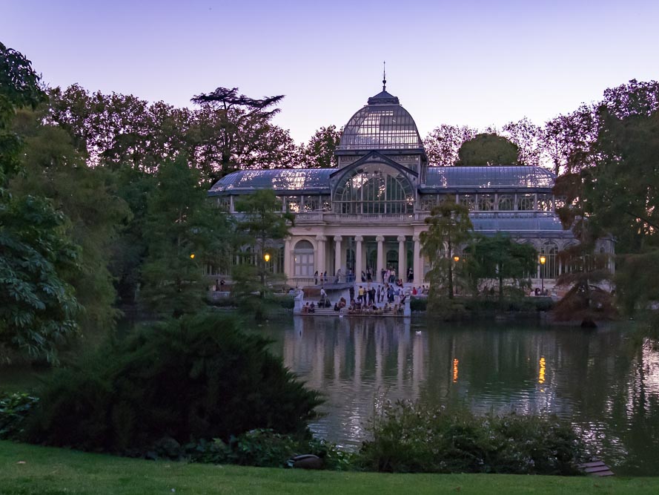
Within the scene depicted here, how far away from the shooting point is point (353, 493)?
324 inches

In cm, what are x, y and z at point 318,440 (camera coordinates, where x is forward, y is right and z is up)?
(1174, -15, -261)

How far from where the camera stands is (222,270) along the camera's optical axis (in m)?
60.0

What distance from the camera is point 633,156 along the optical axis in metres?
18.8

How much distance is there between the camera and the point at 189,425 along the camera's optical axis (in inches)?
440

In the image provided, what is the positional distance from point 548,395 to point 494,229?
39.8 meters

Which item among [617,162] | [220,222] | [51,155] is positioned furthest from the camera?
[220,222]

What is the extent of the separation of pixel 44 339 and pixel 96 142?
5991cm

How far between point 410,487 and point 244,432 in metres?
3.17

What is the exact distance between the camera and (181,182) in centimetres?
4227

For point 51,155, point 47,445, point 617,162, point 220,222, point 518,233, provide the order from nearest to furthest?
1. point 47,445
2. point 617,162
3. point 51,155
4. point 220,222
5. point 518,233

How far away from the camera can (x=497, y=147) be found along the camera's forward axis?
253ft

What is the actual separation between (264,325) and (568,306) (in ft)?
47.9

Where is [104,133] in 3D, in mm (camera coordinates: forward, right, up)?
(68177, -17643, 8968)

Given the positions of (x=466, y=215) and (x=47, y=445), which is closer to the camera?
(x=47, y=445)

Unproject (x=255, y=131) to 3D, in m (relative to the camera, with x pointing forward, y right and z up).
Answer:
(77.54, -6.63, 10.34)

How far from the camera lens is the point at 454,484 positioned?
9148 millimetres

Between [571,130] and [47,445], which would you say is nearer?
[47,445]

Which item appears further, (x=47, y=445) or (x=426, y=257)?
(x=426, y=257)

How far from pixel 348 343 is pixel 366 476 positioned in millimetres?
24853

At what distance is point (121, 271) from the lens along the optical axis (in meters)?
46.4

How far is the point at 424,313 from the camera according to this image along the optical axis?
48.0m

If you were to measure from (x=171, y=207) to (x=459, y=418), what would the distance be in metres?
32.6
